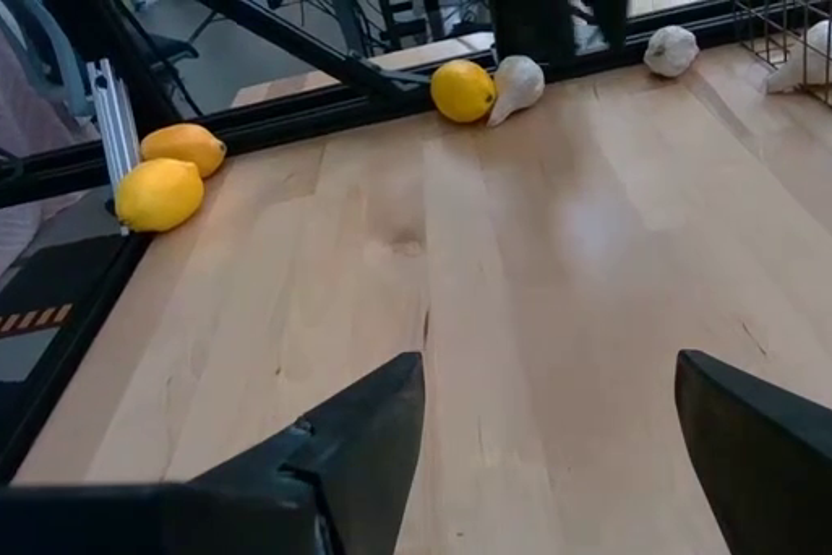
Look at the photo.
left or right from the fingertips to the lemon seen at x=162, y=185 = Left.
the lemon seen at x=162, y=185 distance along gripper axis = 32 centimeters.
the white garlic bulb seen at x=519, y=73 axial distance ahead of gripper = 40 centimeters.
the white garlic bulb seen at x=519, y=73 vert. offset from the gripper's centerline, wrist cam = Up by 7 centimeters.
